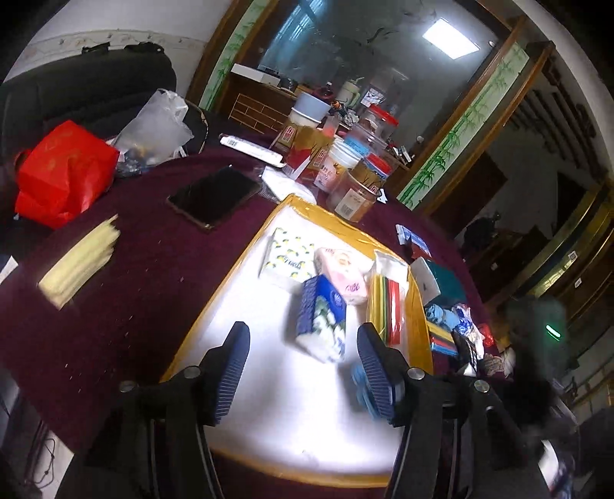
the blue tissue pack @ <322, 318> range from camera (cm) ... 19.3
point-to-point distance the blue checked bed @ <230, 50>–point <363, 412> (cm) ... Not found.
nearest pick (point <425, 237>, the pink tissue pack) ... pink tissue pack
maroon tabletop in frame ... Yes.
